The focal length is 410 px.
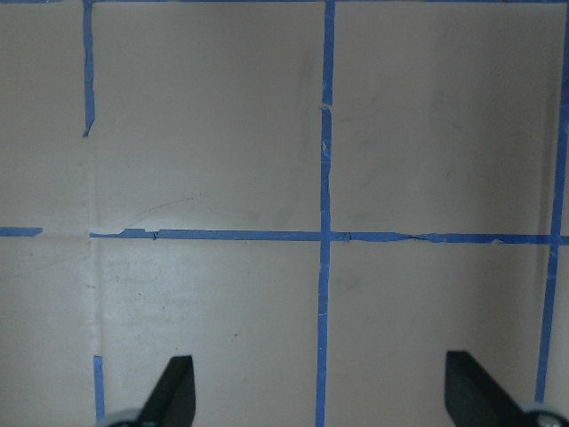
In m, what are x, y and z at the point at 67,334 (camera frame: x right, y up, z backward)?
(-0.242, -0.133, -0.456)

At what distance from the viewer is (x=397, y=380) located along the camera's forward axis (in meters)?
0.452

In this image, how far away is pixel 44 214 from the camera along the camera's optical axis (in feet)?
1.446

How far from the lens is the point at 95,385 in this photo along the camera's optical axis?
462mm

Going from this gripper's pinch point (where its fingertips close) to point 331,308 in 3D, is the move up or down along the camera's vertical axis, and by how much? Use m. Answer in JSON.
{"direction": "down", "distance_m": 0.044}

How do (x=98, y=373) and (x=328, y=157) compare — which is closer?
(x=328, y=157)

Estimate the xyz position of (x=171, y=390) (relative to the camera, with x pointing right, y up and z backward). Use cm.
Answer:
(-3.3, -5.1, -12.0)

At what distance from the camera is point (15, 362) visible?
0.462m

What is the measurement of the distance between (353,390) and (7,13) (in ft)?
1.759

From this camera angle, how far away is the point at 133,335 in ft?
1.489

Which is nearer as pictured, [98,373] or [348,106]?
[348,106]

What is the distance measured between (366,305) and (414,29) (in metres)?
0.285

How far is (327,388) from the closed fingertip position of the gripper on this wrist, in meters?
0.326

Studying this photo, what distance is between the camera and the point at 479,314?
17.34 inches

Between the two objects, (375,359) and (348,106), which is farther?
(375,359)

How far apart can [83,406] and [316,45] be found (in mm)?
469

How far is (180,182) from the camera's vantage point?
1.420 ft

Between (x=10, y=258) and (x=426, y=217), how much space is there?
44.8cm

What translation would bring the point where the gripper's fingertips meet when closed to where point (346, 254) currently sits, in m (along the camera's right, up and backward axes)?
(0.052, 0.014, -0.277)

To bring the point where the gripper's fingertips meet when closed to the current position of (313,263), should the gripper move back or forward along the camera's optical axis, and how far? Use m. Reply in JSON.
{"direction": "forward", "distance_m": 0.279}

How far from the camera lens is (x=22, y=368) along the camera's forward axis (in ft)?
1.516

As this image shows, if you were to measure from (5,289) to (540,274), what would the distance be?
1.891 feet

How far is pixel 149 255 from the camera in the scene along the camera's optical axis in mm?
443

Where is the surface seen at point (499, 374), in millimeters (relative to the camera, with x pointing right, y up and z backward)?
(231, -175, -448)

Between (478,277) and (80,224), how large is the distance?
42.6cm
